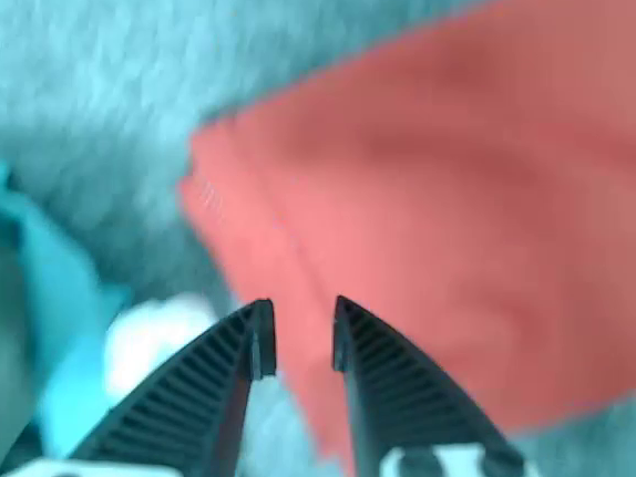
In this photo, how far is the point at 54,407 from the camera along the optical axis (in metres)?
0.150

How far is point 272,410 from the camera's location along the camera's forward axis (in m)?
0.211

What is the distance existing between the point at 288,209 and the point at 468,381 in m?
0.099

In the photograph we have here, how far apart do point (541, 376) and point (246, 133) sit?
0.490 ft

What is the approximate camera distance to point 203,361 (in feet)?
0.343

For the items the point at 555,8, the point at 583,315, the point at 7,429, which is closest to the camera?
the point at 7,429

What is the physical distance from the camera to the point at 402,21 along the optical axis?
0.177m

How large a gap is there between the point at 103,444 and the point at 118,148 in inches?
5.40

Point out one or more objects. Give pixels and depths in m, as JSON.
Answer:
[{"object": "teal shirt", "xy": [60, 329], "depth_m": 0.155}]

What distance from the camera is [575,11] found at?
6.80 inches

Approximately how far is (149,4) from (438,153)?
11.9cm

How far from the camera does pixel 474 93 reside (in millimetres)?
180

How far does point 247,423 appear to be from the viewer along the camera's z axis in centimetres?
21.2

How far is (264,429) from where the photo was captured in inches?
8.36

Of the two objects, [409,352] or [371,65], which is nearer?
[409,352]

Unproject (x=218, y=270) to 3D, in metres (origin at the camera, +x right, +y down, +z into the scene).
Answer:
(-0.040, 0.013, 0.200)

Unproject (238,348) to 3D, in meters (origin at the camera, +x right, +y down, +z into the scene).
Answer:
(-0.018, 0.024, 0.111)

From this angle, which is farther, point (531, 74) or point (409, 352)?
point (531, 74)
